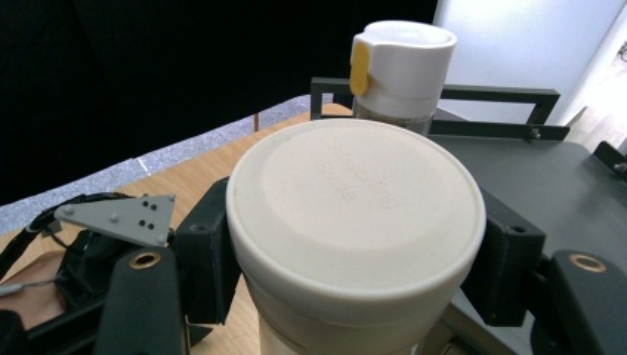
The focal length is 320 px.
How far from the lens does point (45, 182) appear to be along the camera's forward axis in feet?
3.444

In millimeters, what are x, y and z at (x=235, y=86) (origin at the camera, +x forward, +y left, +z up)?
(1281, 308, 363)

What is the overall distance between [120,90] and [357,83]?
1.097 m

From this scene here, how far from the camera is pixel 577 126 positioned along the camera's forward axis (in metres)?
2.045

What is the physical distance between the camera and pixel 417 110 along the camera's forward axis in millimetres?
199

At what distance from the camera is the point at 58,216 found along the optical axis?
205 mm

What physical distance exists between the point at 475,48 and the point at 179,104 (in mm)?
1466

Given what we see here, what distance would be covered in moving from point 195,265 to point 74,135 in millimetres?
1222

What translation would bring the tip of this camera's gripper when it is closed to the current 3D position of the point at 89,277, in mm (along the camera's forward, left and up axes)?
(122, 173, -67)

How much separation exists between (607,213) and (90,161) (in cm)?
131.3

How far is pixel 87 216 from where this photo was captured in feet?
0.685

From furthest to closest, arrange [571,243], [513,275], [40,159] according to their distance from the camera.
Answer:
[40,159], [571,243], [513,275]

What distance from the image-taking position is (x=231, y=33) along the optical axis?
115.5 cm

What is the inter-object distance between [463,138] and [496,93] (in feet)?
0.190

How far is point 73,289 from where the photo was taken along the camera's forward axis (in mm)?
237

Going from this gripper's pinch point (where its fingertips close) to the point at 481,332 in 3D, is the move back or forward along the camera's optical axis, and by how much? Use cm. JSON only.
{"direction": "forward", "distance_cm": 5.9}

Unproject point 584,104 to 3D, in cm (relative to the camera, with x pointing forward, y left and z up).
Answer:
(213.4, -181.3, 49.1)

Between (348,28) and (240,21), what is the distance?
477 mm

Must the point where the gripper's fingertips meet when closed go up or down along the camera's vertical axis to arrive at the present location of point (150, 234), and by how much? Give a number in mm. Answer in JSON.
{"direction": "down", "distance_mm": 34}

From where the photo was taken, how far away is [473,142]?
326mm

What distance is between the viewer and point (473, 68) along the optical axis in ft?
5.607

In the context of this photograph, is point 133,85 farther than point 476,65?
No

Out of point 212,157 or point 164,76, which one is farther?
point 164,76

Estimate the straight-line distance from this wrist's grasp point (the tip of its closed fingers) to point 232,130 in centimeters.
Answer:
178.7

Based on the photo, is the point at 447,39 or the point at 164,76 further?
the point at 164,76

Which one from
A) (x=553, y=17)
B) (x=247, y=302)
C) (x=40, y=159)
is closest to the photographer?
(x=247, y=302)

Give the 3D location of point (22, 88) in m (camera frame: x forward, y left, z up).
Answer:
(0.874, 0.793, 0.245)
